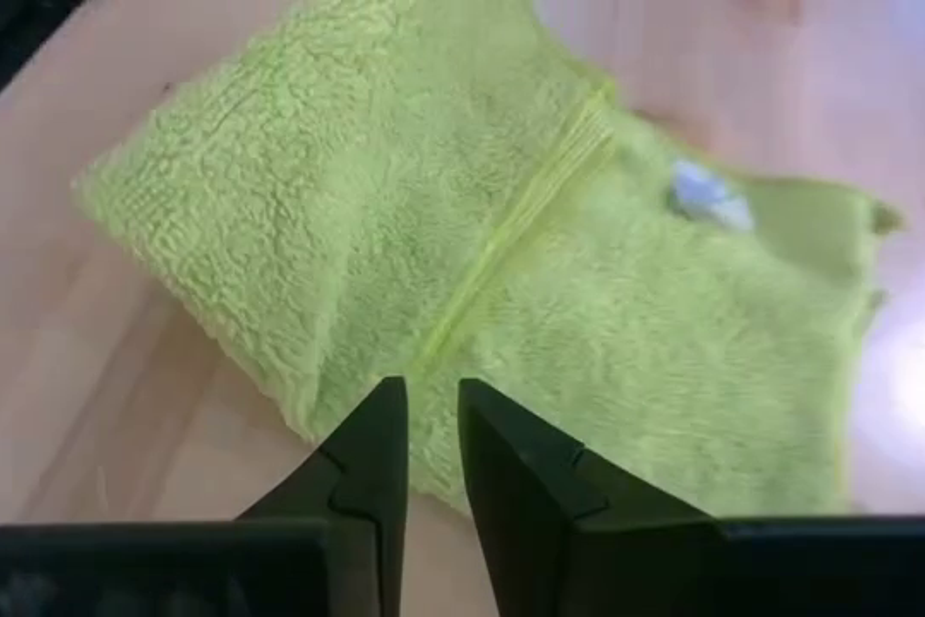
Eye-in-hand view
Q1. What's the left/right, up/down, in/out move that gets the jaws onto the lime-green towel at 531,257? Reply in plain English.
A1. 3.0 cm right, 1.2 cm up and 6.4 cm forward in the gripper frame.

